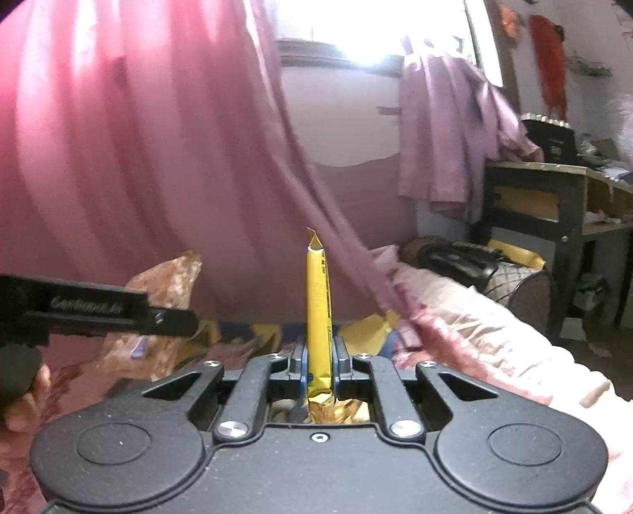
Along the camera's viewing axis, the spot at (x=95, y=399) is 30.7 centimeters out.
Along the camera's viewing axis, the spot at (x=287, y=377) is 9.3 centimeters out.
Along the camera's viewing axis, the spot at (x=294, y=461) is 4.7 centimeters out.
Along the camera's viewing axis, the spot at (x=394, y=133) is 66.7 centimeters out.
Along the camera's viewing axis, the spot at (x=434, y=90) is 59.4 centimeters out.
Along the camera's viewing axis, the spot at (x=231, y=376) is 8.8 centimeters out.
